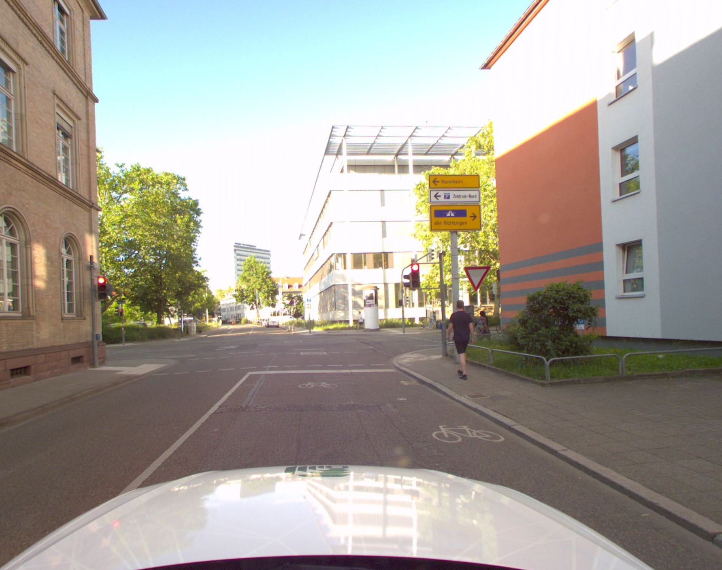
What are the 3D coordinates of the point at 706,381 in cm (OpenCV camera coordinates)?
(597, 171, 765)

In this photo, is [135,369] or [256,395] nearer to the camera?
[256,395]

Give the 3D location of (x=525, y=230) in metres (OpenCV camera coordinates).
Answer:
(6.25, -2.04, 16.55)

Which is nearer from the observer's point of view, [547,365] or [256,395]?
[256,395]

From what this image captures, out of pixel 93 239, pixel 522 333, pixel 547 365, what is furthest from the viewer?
pixel 93 239

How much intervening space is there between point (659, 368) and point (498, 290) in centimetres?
1135

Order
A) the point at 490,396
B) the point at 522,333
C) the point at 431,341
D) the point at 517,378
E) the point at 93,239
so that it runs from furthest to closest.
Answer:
the point at 431,341 > the point at 93,239 > the point at 522,333 > the point at 517,378 > the point at 490,396

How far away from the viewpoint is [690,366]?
8.43 m

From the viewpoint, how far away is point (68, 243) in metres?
12.4

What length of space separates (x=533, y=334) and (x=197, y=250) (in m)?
35.6

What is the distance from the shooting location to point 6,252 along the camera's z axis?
30.6ft

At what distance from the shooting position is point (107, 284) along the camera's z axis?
1305 centimetres

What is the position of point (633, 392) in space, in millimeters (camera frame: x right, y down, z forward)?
(4419, 1785, 7000)

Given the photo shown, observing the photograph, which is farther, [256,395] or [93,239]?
[93,239]

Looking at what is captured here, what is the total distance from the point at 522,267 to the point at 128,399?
1474cm

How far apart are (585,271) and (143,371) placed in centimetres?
1480

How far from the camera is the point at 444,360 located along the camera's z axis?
12394 mm

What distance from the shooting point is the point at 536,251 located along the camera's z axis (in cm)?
1593

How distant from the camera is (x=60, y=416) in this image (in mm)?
6421

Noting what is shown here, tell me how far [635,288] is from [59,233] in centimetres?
1729

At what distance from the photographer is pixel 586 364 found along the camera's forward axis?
8861mm

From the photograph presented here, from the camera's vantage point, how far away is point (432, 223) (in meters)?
11.7

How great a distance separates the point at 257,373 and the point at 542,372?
6.90m
